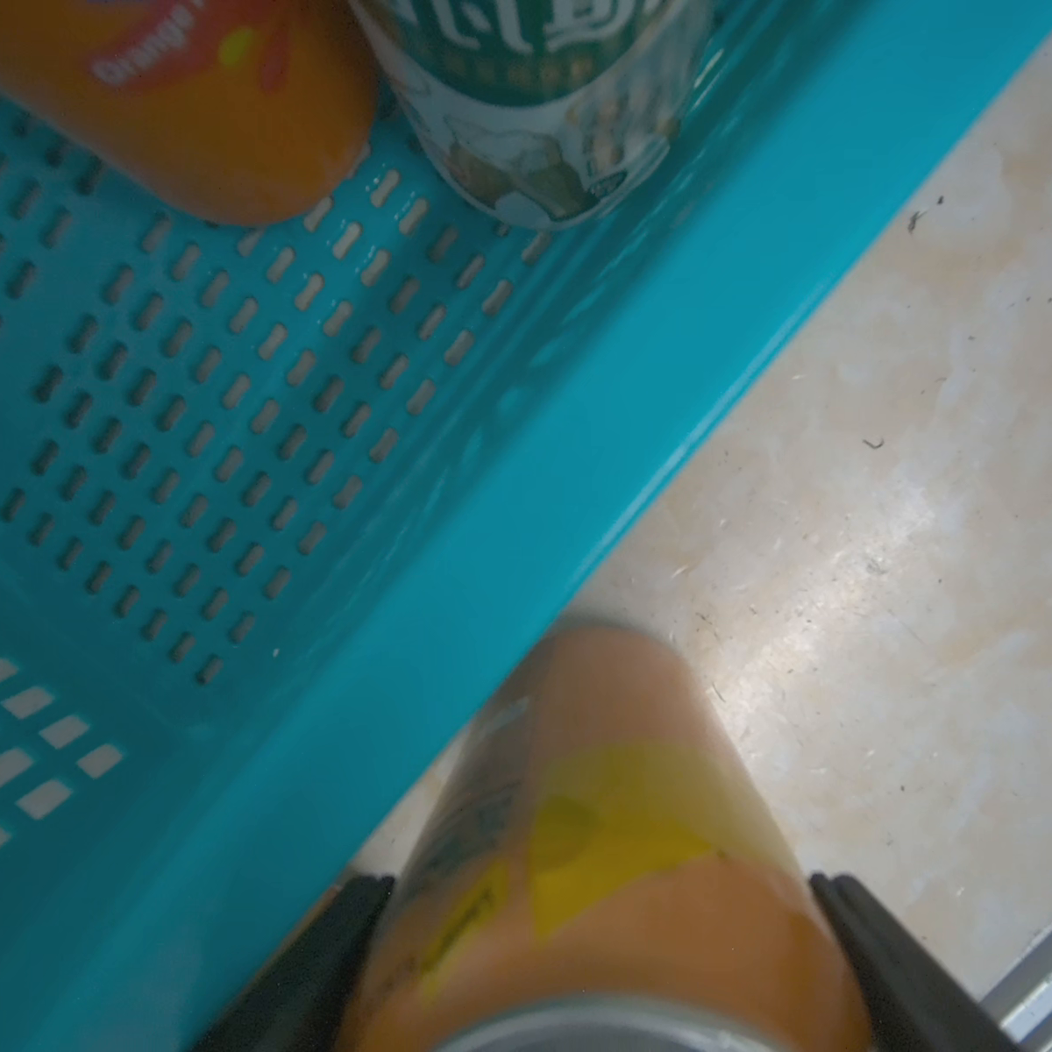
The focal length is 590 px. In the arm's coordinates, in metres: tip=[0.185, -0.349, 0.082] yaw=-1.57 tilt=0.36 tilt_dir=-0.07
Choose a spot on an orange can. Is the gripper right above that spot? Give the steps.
Orange can: pixel (601, 911)
Spot straight below the gripper: (575, 720)
Offset right in the image: about 0.001 m
Offset up in the image: about 0.021 m (measured parallel to the ground, though from here the point appears below the landing spot)
Image right, in the arm's axes = (cos(yaw), sin(yaw)) = (cos(-1.57), sin(-1.57)) = (0.001, -1.000)
Image up, in the arm's axes = (-sin(yaw), cos(yaw)) = (1.000, 0.001)
Move = offset right * image right + offset up * image up = 0.001 * (0.001, -1.000) + 0.021 * (1.000, 0.001) = (0.021, -0.001) m
Target = tip + move = (0.185, -0.349) + (0.021, -0.001) = (0.206, -0.350) m
Length of the move = sqrt(0.021^2 + (-0.001)^2) = 0.021 m
Lined up (within 0.02 m)? 0.021 >= 0.02, so no
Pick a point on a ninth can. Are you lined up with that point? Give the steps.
Ninth can: pixel (543, 93)
Spot straight below the gripper: (575, 720)
Offset right in the image: about -0.005 m
Offset up in the image: about 0.111 m
Image right, in the arm's axes = (cos(yaw), sin(yaw)) = (cos(-1.57), sin(-1.57)) = (0.001, -1.000)
Image up, in the arm's axes = (-sin(yaw), cos(yaw)) = (1.000, 0.001)
Move = offset right * image right + offset up * image up = -0.005 * (0.001, -1.000) + 0.111 * (1.000, 0.001) = (0.111, 0.005) m
Target = tip + move = (0.185, -0.349) + (0.111, 0.005) = (0.296, -0.344) m
Length of the move = sqrt(0.111^2 + 0.005^2) = 0.111 m
Lined up (within 0.02 m)? 0.111 >= 0.02, so no
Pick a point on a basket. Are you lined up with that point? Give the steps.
Basket: pixel (169, 494)
Spot straight below the gripper: (575, 720)
Offset right in the image: about -0.103 m
Offset up in the image: about 0.058 m
Image right, in the arm's axes = (cos(yaw), sin(yaw)) = (cos(-1.57), sin(-1.57)) = (0.001, -1.000)
Image up, in the arm's axes = (-sin(yaw), cos(yaw)) = (1.000, 0.001)
Move = offset right * image right + offset up * image up = -0.103 * (0.001, -1.000) + 0.058 * (1.000, 0.001) = (0.058, 0.103) m
Target = tip + move = (0.185, -0.349) + (0.058, 0.103) = (0.243, -0.246) m
Length of the move = sqrt(0.058^2 + 0.103^2) = 0.118 m
Lined up (within 0.02 m)? 0.118 >= 0.02, so no
